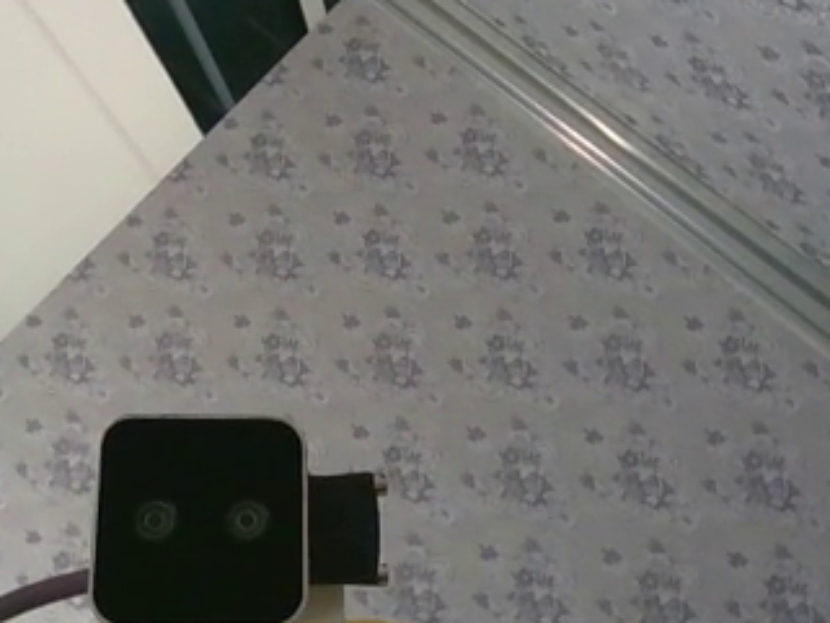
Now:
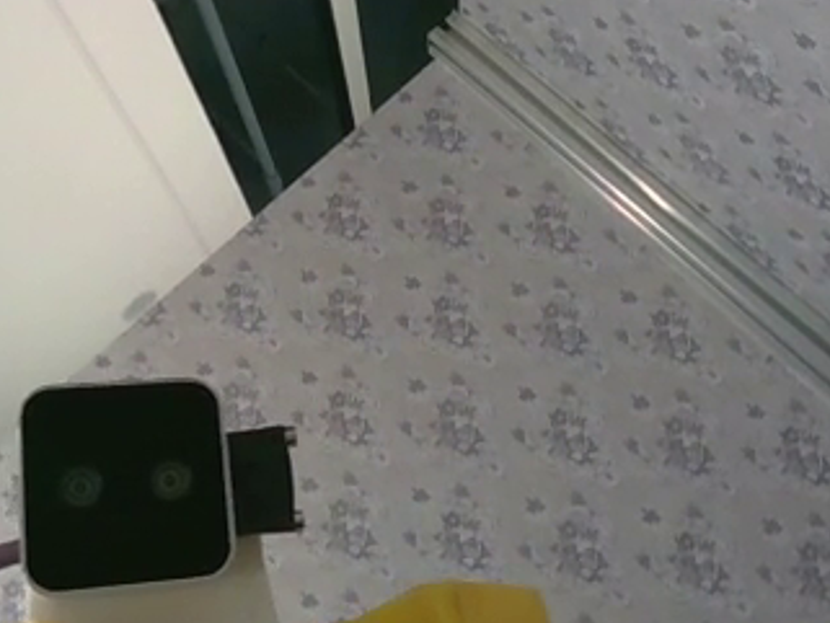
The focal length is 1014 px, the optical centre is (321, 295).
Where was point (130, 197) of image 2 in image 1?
[96, 162]
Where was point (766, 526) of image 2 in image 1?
[710, 437]
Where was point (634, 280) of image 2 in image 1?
[566, 199]
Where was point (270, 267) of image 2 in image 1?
[196, 213]
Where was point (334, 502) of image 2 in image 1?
hidden
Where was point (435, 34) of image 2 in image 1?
out of view
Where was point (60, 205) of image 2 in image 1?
[24, 174]
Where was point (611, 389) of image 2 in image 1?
[547, 310]
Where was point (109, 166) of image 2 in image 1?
[71, 132]
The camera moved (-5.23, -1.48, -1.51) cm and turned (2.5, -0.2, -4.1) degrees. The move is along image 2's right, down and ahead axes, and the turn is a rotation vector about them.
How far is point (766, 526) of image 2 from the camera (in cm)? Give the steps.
In image 1: (710, 437)
Lens distortion: small
With the camera's turn undone = (710, 437) rotated by (-2.5, 0.2, 4.1) degrees = (704, 511)
Parallax in x = 704 − 766 = -62 px
Pixels from centre = 704 − 321 = 383 px
Depth = (focal length × move right − pixels from centre × move ahead) / parallax = (1014 × (-5.23) − 383 × (-1.51)) / (-62) = (-5303.22 − (-578.33)) / (-62) = -4724.89 / (-62) = 76.2 cm
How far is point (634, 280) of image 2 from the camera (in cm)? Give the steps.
In image 1: (566, 199)
Lens distortion: small
With the camera's turn undone = (566, 199) rotated by (-2.5, 0.2, 4.1) degrees = (574, 261)
Parallax in x = 574 − 634 = -60 px
Pixels from centre = 574 − 321 = 253 px
Depth = (focal length × move right − pixels from centre × move ahead) / parallax = (1014 × (-5.23) − 253 × (-1.51)) / (-60) = (-5303.22 − (-382.03)) / (-60) = -4921.19 / (-60) = 82.0 cm
